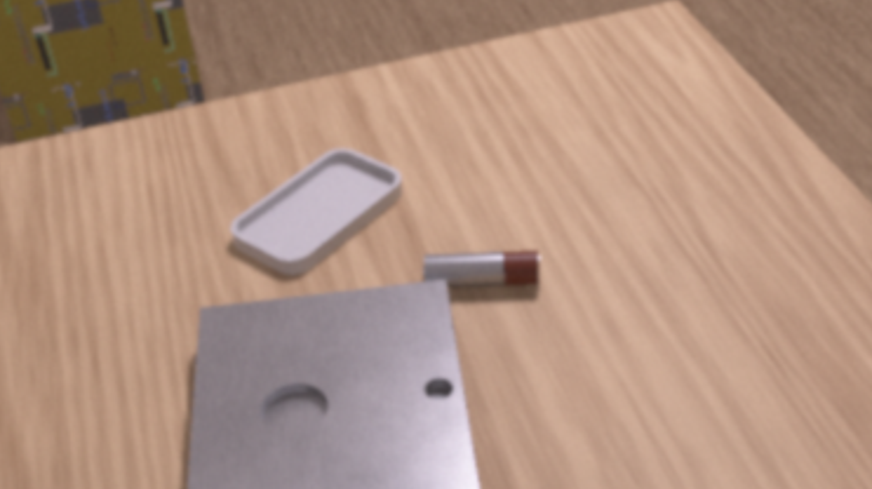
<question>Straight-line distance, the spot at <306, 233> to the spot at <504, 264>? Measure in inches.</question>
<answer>about 5.5 inches</answer>
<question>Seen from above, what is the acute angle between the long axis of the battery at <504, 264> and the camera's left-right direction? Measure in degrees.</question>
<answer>about 1 deg</answer>
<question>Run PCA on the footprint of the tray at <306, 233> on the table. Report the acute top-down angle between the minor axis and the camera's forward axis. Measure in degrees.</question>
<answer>about 51 deg</answer>
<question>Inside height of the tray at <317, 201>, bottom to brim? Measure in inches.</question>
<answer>about 0.3 inches</answer>
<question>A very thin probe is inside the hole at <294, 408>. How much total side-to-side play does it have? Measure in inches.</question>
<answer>about 1.4 inches</answer>
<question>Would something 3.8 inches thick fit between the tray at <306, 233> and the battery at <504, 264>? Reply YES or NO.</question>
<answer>NO</answer>
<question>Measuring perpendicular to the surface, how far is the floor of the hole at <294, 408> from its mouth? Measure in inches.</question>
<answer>about 0.3 inches</answer>
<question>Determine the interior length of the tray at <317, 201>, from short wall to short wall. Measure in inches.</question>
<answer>about 4.2 inches</answer>
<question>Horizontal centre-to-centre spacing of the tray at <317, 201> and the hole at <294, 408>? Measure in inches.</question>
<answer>about 7.8 inches</answer>
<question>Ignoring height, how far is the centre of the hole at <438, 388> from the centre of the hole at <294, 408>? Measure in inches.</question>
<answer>about 3.1 inches</answer>
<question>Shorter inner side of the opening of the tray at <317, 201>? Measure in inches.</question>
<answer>about 2.3 inches</answer>
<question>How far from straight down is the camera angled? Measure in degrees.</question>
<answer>about 50 deg</answer>
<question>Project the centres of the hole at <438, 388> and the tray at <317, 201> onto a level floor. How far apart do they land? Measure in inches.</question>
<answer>about 8.1 inches</answer>
